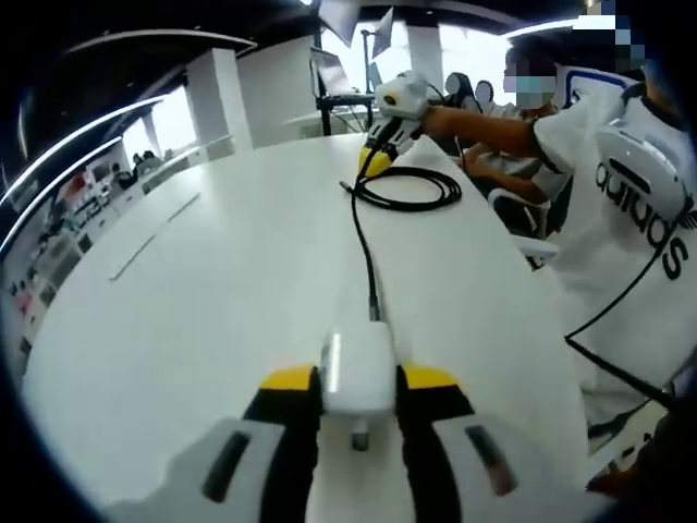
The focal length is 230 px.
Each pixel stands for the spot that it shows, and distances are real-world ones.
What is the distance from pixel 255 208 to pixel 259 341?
0.238 meters

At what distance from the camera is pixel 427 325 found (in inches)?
5.83

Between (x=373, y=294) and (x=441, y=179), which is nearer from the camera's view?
(x=373, y=294)

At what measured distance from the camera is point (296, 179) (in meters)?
0.401

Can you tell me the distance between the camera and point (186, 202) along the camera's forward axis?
43.8 centimetres

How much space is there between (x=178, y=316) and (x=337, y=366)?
0.603 feet

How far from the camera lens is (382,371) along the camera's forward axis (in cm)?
9.3

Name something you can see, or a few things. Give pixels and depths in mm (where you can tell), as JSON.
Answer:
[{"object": "white printed shirt", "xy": [632, 218]}, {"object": "white charger adapter", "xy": [358, 369], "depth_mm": 92}, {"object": "black cable", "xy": [365, 244]}, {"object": "loose coil", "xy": [408, 190], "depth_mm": 312}, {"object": "white table", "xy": [218, 305], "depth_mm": 181}]

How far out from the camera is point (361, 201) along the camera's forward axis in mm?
299

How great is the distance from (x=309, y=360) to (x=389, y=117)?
0.397 meters

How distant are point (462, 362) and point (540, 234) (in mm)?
981

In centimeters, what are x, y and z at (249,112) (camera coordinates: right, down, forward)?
(-245.9, -352.0, 423.5)

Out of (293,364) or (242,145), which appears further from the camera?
(242,145)

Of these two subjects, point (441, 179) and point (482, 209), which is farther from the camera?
point (441, 179)

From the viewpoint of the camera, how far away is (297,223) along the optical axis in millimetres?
272

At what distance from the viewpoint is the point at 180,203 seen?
446 millimetres

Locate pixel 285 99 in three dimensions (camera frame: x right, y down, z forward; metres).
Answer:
(-1.489, -3.556, 4.011)

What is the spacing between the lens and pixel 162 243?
29.6 cm
